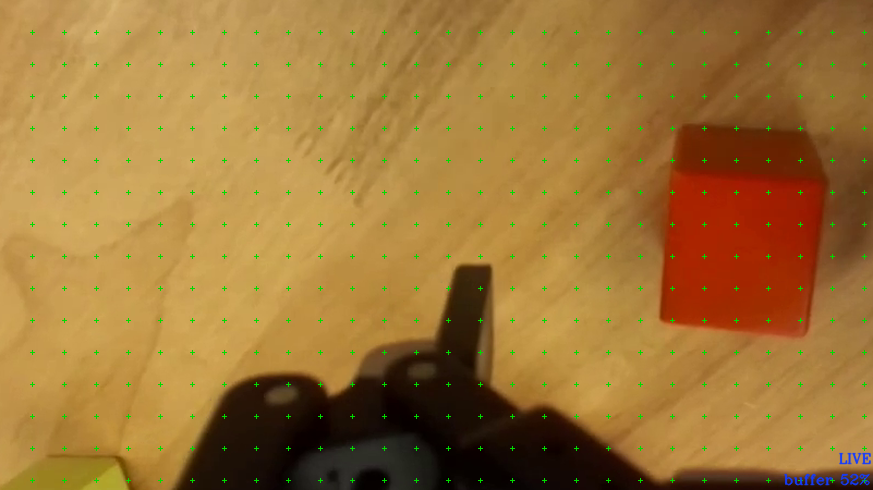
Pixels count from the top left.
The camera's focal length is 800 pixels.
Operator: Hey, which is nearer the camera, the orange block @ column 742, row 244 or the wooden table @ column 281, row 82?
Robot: the orange block
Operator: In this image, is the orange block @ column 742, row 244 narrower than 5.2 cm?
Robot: yep
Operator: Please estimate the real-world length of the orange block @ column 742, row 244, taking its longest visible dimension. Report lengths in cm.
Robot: 4.3 cm
